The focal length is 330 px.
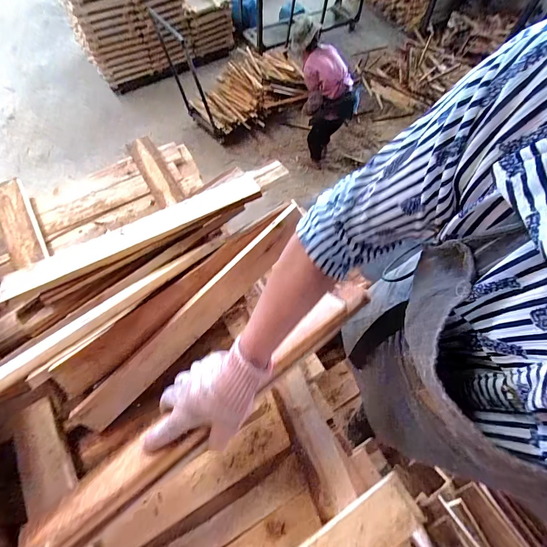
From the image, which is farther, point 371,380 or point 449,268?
point 371,380

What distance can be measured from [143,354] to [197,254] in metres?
0.189

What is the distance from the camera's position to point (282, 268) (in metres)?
0.406

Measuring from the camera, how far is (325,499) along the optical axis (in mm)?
494

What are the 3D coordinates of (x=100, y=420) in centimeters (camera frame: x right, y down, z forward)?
(-27.9, 23.4, 55.4)

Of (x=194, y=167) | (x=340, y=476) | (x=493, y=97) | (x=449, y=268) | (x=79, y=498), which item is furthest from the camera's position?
(x=194, y=167)

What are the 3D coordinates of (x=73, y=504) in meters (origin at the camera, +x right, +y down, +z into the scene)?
(-0.238, 0.271, 0.414)

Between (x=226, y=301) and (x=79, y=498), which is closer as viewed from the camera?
(x=79, y=498)

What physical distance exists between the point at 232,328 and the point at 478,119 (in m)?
0.510

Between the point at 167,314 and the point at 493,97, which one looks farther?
the point at 167,314

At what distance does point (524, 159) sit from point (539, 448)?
176 millimetres

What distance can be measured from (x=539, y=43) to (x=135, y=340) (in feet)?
1.952

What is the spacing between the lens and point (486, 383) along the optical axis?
9.65 inches

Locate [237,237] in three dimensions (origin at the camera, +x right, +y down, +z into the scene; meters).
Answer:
(-0.069, -0.070, 0.625)

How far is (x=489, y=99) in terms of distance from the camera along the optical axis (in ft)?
0.614

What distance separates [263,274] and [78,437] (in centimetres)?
40.9

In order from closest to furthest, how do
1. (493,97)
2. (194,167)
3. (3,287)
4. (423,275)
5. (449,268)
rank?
(493,97) → (449,268) → (423,275) → (3,287) → (194,167)

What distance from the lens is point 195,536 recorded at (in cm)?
51.3

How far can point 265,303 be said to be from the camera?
404 mm

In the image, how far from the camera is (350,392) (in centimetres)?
124.8

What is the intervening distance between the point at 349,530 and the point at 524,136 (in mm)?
498

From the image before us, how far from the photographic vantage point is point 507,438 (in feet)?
0.777

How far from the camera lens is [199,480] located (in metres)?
0.542
